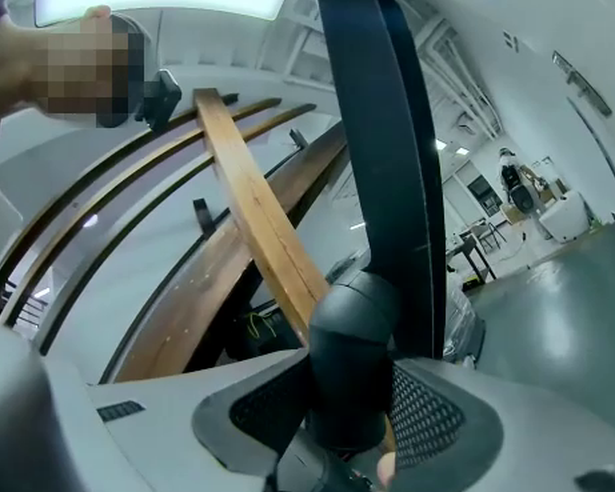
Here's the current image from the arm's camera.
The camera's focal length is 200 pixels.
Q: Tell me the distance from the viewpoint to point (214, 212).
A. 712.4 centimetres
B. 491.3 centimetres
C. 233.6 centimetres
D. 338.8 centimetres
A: C. 233.6 centimetres
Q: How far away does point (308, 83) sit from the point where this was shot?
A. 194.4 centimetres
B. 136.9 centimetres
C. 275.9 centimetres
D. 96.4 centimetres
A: B. 136.9 centimetres
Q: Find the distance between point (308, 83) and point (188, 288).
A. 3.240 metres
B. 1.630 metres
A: B. 1.630 metres
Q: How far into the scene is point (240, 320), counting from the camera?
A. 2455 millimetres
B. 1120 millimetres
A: B. 1120 millimetres
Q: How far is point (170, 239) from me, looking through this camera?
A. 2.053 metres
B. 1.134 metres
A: A. 2.053 metres
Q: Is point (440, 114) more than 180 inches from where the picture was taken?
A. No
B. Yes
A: A. No
